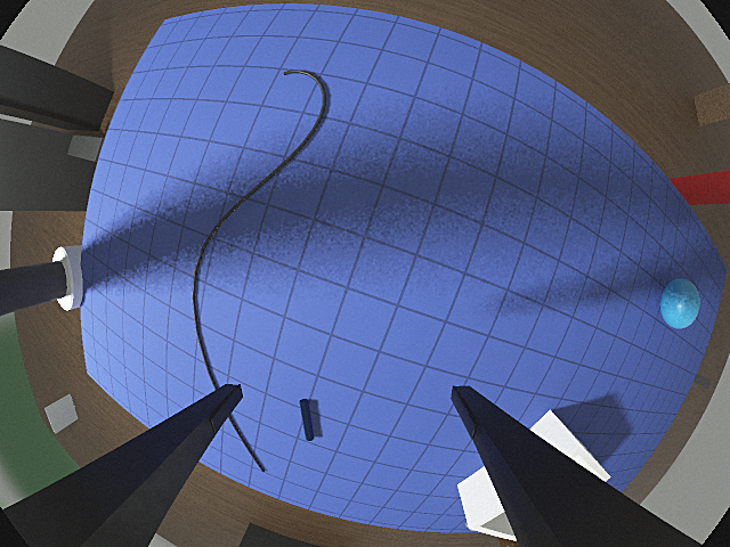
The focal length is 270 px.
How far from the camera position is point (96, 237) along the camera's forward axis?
20.8 centimetres

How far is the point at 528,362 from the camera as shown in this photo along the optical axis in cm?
19.6

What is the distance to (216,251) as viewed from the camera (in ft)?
0.655

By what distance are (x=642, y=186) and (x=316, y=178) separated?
0.332m

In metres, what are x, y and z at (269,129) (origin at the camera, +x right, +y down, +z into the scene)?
(-0.076, -0.115, 0.184)

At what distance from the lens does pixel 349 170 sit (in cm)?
18.6

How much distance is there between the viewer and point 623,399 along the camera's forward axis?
0.642ft

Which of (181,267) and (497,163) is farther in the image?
(181,267)

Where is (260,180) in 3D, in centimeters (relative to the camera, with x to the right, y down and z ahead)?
(-8.1, -7.2, 19.0)

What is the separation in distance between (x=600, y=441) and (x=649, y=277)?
0.217 m

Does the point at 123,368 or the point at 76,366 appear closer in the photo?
the point at 123,368

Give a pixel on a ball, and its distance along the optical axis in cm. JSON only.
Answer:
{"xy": [666, 303], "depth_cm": 15.7}

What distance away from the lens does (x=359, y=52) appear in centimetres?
17.1

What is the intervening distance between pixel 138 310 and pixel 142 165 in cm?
15.2

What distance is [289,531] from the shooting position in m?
1.249

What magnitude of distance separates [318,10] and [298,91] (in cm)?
10.3

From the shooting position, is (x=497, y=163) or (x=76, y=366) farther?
(x=76, y=366)

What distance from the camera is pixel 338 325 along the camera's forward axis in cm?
20.1
